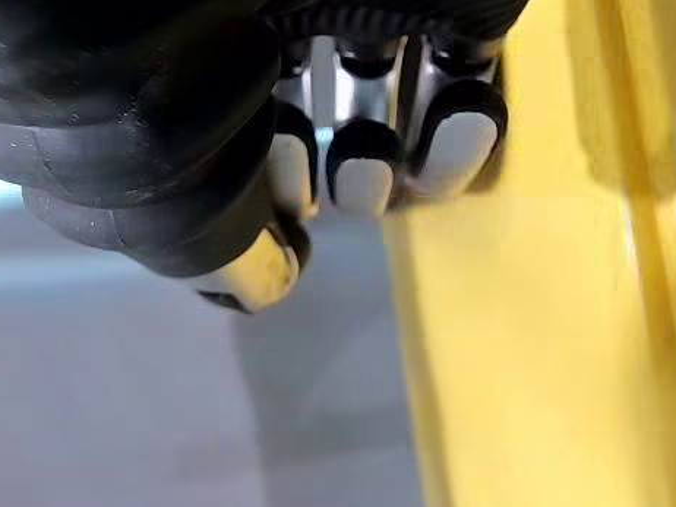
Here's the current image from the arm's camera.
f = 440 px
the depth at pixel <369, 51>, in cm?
Pixel <369, 51> sits about 10.3 centimeters away.
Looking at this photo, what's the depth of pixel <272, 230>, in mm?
101 millimeters or so.
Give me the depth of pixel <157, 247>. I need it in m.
The depth is 0.075 meters.
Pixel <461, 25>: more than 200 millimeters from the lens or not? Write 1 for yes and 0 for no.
0
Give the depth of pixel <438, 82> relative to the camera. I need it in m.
The depth is 0.110 meters.
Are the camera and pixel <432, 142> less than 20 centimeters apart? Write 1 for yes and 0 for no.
1
